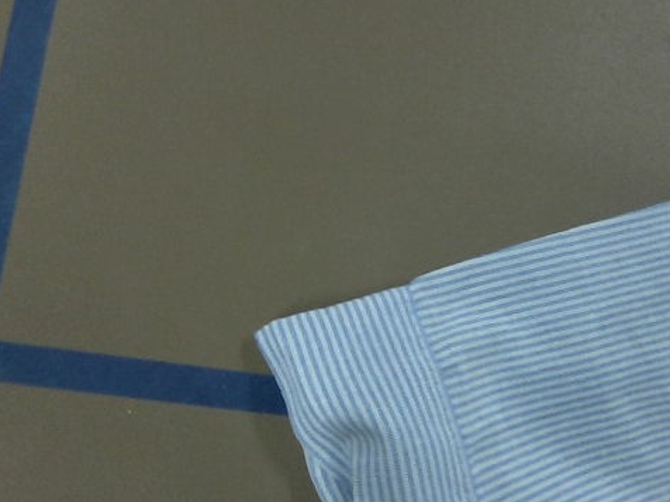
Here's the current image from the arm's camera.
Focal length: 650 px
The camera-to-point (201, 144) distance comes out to 18.0cm.
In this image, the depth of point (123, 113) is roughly 17.9cm.
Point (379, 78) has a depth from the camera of 18.8cm.
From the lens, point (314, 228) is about 18.1cm away.
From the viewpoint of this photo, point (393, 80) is 18.9cm away.
